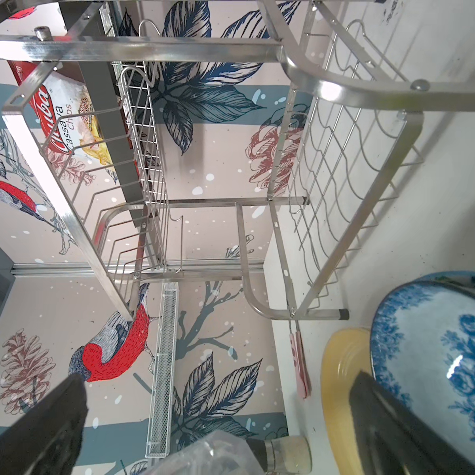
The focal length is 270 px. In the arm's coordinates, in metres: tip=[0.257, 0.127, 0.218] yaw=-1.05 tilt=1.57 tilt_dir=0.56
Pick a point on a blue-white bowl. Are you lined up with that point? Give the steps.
Blue-white bowl: at (470, 371)
Spot straight below the gripper: right of the picture
Gap right in the picture ≈ -0.048 m
Gap up in the picture ≈ 0.043 m
Picture right, in the arm's axes = (cos(yaw), sin(yaw)) = (cos(-1.05), sin(-1.05)) = (0.498, -0.867)
Picture up, in the arm's axes = (-sin(yaw), cos(yaw)) = (0.867, 0.498)
Move = gap right × picture right + gap up × picture up = -0.048 × (0.498, -0.867) + 0.043 × (0.867, 0.498) = (0.013, 0.063) m
Goal = tip + move = (0.257, 0.127) + (0.013, 0.063) = (0.270, 0.190) m
Length of the move = √(0.013² + 0.063²) = 0.064 m
Lined up (within 0.02 m)? 0.064 ≥ 0.02, so no
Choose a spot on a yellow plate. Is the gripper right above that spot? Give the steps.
Yellow plate: at (348, 352)
Spot straight below the gripper: right of the picture
Gap right in the picture ≈ -0.180 m
Gap up in the picture ≈ 0.161 m
Picture right, in the arm's axes = (cos(yaw), sin(yaw)) = (cos(-1.05), sin(-1.05)) = (0.498, -0.867)
Picture up, in the arm's axes = (-sin(yaw), cos(yaw)) = (0.867, 0.498)
Move = gap right × picture right + gap up × picture up = -0.180 × (0.498, -0.867) + 0.161 × (0.867, 0.498) = (0.050, 0.236) m
Goal = tip + move = (0.257, 0.127) + (0.050, 0.236) = (0.307, 0.363) m
Length of the move = √(0.050² + 0.236²) = 0.241 m
Lined up (within 0.02 m)? 0.241 ≥ 0.02, so no
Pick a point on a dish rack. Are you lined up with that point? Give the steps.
Dish rack: at (329, 182)
Spot straight below the gripper: right of the picture
Gap right in the picture ≈ -0.049 m
Gap up in the picture ≈ 0.379 m
Picture right, in the arm's axes = (cos(yaw), sin(yaw)) = (cos(-1.05), sin(-1.05)) = (0.498, -0.867)
Picture up, in the arm's axes = (-sin(yaw), cos(yaw)) = (0.867, 0.498)
Move = gap right × picture right + gap up × picture up = -0.049 × (0.498, -0.867) + 0.379 × (0.867, 0.498) = (0.304, 0.231) m
Goal = tip + move = (0.257, 0.127) + (0.304, 0.231) = (0.561, 0.358) m
Length of the move = √(0.304² + 0.231²) = 0.382 m
Lined up (within 0.02 m)? 0.382 ≥ 0.02, so no
